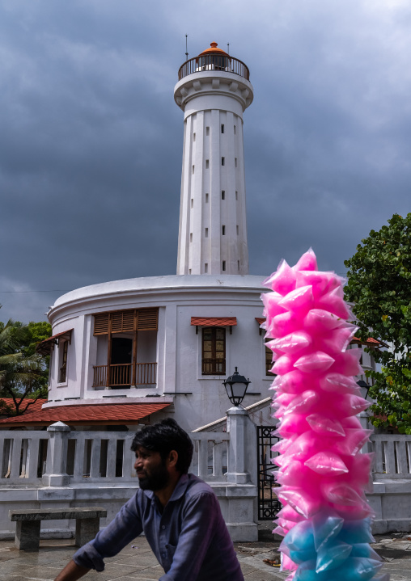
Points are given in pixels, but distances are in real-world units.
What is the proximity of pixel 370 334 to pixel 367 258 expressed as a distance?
1.69 meters

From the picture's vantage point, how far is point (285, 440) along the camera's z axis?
2545mm

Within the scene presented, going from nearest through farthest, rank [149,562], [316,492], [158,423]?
1. [316,492]
2. [158,423]
3. [149,562]

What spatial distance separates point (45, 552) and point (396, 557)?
15.8 ft

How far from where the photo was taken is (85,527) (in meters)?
8.21

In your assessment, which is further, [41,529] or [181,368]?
[181,368]

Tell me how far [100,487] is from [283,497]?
24.8 feet

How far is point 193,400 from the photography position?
62.1 feet

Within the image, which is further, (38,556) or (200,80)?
(200,80)

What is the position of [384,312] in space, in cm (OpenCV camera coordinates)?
(376, 46, 1205)

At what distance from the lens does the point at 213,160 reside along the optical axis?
27.3 metres

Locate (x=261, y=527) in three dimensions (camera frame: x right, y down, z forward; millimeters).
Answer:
(1021, 4305, 10422)

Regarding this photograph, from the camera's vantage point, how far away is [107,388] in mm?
19969

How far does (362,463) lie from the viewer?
7.99ft

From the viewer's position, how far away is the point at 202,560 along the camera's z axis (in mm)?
2525

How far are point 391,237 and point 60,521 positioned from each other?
8747 millimetres

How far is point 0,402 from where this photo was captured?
2914cm

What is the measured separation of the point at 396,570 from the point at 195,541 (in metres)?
5.78

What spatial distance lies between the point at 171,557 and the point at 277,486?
967cm

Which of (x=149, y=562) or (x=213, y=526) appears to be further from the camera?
(x=149, y=562)

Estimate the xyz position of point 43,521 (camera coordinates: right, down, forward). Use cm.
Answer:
(-254, 362, 897)

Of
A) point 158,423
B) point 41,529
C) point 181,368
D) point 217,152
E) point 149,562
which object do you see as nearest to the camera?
point 158,423

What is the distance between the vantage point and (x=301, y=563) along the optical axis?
2.39 metres
